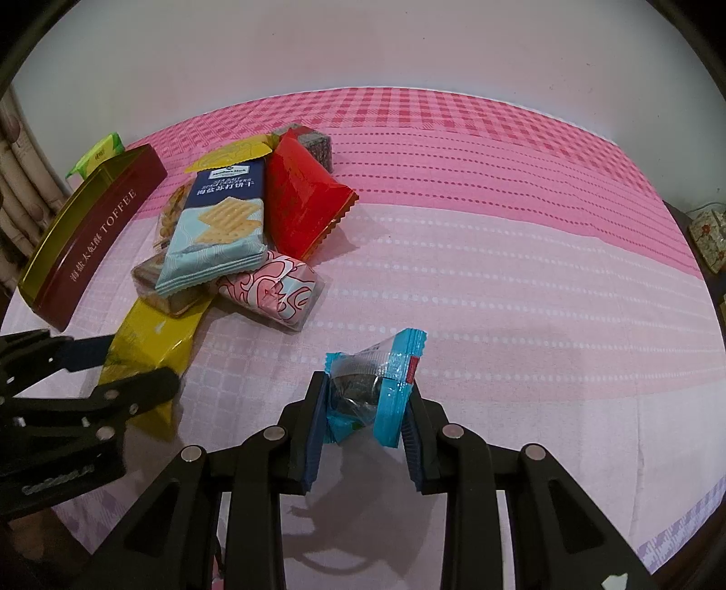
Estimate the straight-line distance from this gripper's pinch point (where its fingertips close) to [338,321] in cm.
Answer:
3.7

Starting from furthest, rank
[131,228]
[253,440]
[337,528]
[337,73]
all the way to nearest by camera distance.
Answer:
[337,73] → [131,228] → [337,528] → [253,440]

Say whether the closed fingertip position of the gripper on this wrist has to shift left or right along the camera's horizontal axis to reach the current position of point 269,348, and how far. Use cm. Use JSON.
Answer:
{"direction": "left", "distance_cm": 4.9}

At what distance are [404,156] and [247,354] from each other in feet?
0.664

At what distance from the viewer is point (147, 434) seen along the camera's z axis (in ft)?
0.384

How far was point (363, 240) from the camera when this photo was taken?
173mm

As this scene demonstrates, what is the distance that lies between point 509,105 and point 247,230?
435 millimetres

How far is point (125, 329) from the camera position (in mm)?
123

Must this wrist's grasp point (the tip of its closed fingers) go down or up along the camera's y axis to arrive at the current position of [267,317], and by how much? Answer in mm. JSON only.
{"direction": "up", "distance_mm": 32}

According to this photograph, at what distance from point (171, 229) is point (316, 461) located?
0.204 meters

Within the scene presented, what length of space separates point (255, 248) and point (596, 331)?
205mm

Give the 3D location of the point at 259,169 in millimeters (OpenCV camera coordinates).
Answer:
(-71, -97, 169)

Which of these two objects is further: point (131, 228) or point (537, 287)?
point (131, 228)

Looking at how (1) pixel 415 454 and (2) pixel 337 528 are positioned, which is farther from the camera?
(2) pixel 337 528

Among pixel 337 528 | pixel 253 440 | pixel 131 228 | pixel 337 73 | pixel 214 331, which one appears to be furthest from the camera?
pixel 337 73

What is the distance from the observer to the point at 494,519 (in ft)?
0.141

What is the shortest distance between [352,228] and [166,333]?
133mm

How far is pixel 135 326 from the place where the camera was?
0.126 metres

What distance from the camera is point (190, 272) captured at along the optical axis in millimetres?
118

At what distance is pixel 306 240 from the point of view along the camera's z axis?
0.152 meters

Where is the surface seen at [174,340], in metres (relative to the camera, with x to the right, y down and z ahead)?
(-0.102, 0.017, 0.128)

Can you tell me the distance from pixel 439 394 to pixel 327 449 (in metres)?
0.058

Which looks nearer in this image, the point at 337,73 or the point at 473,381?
the point at 473,381

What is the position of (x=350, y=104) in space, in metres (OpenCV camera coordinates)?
(-0.014, -0.269, 0.297)

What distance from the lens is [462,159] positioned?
0.216 metres

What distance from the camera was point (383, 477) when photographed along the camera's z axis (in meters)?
0.108

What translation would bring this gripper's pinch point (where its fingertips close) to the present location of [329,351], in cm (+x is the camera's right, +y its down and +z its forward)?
(-1.7, -1.5, 1.0)
